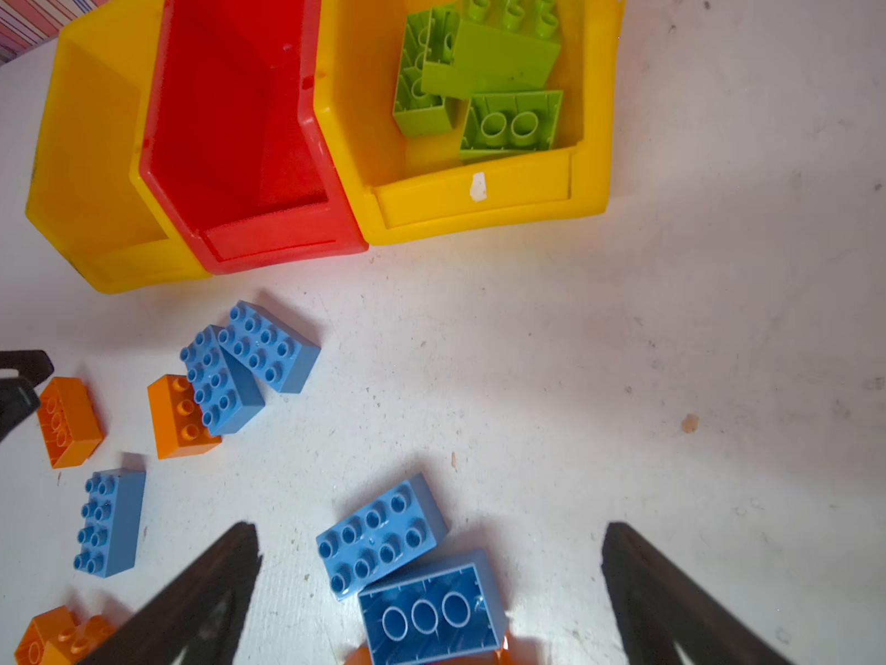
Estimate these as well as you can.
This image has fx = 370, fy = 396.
1. what's the in-plane offset to the red bin at 237,172 from the tool tip's line
Reply in plain English.
Slide 5.5 inches left and 2.5 inches up.
2. what's the in-plane offset to the green brick at 510,123 from the tool tip's line
Reply in plain English.
Slide 1.6 inches right and 3.6 inches up.
3. what's the in-plane offset to the end yellow bin at 89,209 from the tool tip's line
Reply in plain English.
Slide 10.5 inches left and 1.5 inches up.
4. What distance along the pointing axis separates the jaws from the green brick at 510,123? Reply in plain English.
6.3 inches along the approach axis.
5. In the direction the fingers point, how far is the red bin at 237,172 ahead of the jaws? Reply in plain English.
Roughly 8.7 inches.
6. Must the end effector translate rightward to align with the pronged orange lego at 182,437? Return a boolean.
False
7. What distance along the pointing axis separates the jaws from the pronged orange lego at 182,437? Reply in plain English.
Roughly 4.7 inches ahead of the tips.
8. Camera-to-end yellow bin at 89,209 range? Reply in plain English.
Somewhere near 11.3 inches.
